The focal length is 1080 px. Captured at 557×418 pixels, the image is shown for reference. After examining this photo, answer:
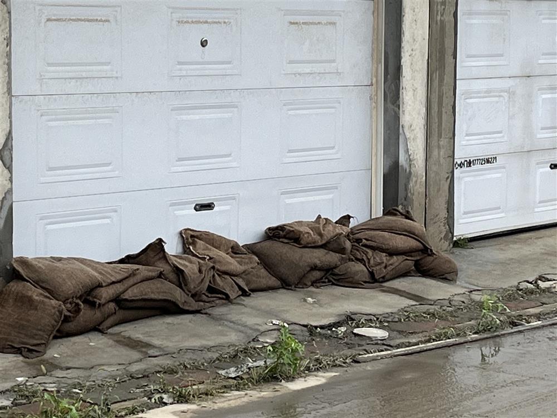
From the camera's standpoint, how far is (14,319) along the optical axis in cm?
650

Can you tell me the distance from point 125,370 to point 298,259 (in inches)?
90.3

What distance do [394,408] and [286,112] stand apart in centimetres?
356

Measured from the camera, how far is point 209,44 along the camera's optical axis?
8.06m

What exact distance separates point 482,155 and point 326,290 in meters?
2.76

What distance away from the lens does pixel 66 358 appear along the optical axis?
6.31m

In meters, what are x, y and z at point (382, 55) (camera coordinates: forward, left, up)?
(9.08, -0.88, 1.30)

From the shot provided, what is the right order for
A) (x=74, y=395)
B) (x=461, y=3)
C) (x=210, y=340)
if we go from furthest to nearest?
1. (x=461, y=3)
2. (x=210, y=340)
3. (x=74, y=395)

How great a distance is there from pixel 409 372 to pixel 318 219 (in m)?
2.66

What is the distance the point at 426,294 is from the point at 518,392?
223cm

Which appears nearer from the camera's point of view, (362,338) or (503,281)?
(362,338)

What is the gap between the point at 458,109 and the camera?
385 inches

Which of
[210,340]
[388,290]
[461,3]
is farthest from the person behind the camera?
[461,3]

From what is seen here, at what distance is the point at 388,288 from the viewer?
26.9ft

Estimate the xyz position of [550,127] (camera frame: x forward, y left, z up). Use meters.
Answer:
(10.69, -2.70, 0.81)

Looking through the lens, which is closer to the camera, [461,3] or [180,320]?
[180,320]

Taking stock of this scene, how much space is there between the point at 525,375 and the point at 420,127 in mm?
3425

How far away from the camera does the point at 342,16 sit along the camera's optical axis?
8.90 meters

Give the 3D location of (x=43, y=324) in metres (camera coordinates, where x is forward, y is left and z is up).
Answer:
(6.46, 1.41, -0.69)

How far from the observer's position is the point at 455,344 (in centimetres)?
685

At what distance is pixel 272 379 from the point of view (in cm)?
602

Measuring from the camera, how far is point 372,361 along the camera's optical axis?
21.1 ft
